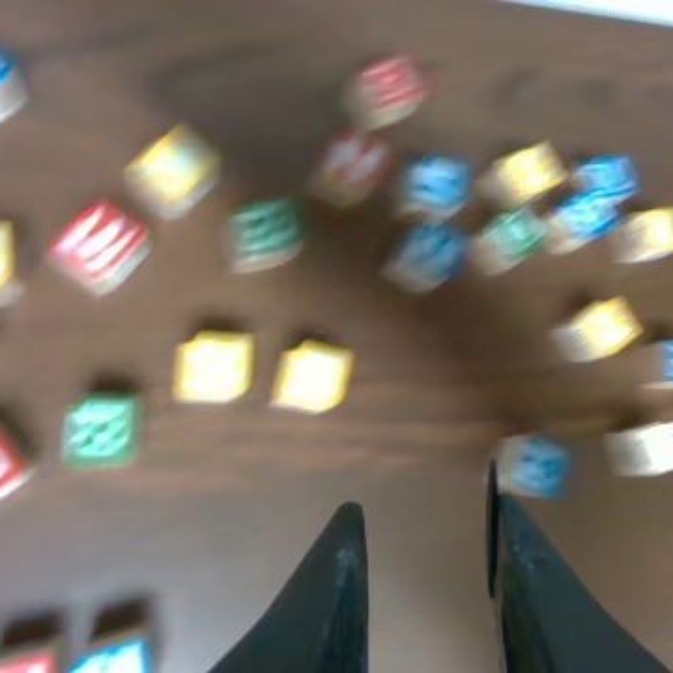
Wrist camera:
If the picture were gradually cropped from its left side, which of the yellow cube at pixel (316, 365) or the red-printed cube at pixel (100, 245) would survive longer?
The yellow cube.

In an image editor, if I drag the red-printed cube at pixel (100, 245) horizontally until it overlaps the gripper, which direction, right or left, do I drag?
Right.

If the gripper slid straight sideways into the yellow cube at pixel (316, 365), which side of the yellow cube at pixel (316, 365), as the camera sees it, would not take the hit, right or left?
Left.

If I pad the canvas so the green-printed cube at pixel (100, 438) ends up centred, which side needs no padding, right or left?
Right.

